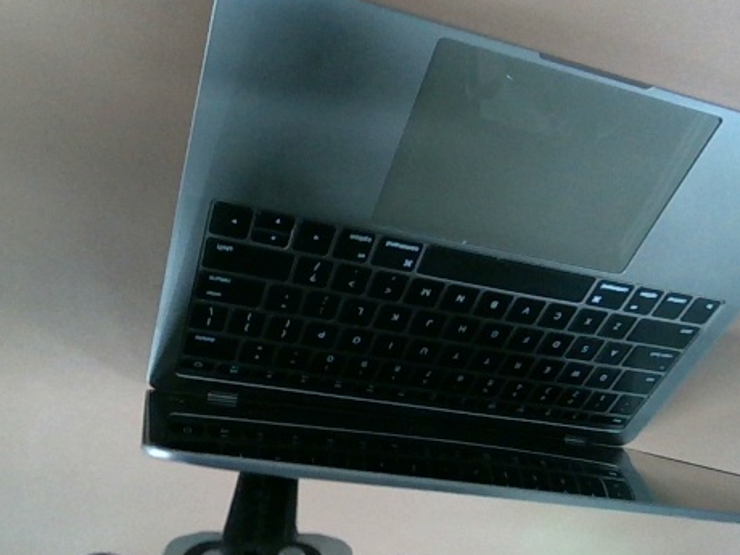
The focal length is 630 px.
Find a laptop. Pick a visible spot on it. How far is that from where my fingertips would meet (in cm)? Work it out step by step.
Where the fingertips would meet: at (266, 508), depth ≈ 16.4 cm
Laptop: at (459, 250), depth ≈ 29.2 cm
Forward = object depth − fingertip depth = 29.2 − 16.4 = 12.8 cm
Right of the fingertips ≈ 8.2 cm
Down from the fingertips ≈ -7.3 cm
Total distance = √(forward² + right² + down²) = √(12.8² + 8.2² + (-7.3)²) = 16.9 cm
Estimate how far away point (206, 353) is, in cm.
31.6
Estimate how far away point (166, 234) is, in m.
0.281
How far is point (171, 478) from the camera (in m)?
0.377
